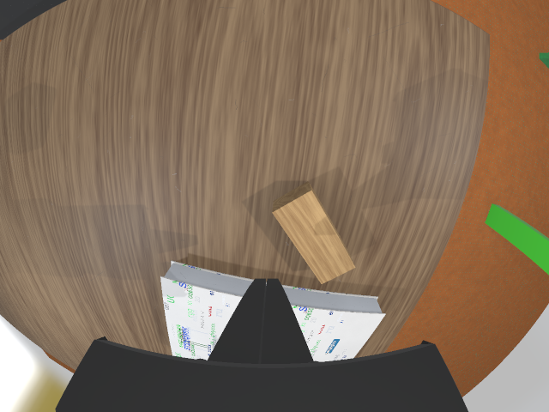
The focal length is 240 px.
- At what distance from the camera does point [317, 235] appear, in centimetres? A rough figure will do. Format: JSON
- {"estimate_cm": 15}
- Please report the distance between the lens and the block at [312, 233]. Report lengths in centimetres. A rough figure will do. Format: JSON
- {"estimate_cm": 15}
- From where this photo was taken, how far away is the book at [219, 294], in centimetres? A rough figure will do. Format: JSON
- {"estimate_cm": 17}
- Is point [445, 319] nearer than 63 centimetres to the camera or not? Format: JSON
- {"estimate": false}
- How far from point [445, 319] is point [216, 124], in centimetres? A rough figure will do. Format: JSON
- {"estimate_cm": 232}
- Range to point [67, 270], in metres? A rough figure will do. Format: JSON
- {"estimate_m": 0.21}
